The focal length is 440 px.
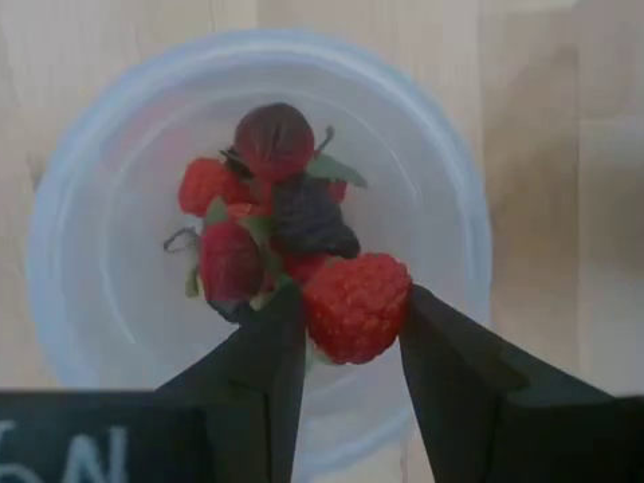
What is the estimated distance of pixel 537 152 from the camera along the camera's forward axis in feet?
0.65

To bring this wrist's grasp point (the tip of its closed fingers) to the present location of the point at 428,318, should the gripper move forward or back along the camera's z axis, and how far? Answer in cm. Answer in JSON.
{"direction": "back", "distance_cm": 2.3}

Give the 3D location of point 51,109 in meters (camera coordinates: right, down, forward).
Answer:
(-0.101, -0.050, 0.160)

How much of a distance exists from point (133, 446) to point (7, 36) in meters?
0.18

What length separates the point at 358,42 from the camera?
6.98 inches

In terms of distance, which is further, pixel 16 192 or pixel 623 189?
pixel 623 189

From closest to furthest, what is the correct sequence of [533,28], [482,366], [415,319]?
[482,366] < [415,319] < [533,28]

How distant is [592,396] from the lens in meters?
0.06

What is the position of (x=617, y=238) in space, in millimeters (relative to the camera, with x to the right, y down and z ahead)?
(142, -2, 210)

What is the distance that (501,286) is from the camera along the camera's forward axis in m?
0.20

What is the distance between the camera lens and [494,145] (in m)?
0.19

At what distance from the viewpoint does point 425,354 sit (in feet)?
0.28

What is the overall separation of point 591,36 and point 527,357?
18.7 centimetres

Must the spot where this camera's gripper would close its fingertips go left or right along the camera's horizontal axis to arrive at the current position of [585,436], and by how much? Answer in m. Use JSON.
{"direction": "right", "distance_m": 0.019}

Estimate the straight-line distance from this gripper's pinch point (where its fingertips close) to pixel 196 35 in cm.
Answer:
12.6

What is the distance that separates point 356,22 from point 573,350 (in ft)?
0.60

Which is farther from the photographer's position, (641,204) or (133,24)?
(641,204)

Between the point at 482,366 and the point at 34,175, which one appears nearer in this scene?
the point at 482,366

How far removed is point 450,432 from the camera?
77 millimetres

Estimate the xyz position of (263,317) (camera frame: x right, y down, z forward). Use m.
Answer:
(-0.011, 0.014, 0.083)

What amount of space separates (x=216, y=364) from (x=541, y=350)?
19.0cm

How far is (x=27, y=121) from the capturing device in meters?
0.16

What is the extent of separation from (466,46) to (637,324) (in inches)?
6.28

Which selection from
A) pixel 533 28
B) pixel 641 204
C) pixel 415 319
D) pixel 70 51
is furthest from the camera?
pixel 641 204

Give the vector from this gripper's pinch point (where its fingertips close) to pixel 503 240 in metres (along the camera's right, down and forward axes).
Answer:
(0.074, -0.018, 0.090)

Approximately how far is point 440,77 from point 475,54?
0.061 feet

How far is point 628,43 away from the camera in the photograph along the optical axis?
19.8 centimetres
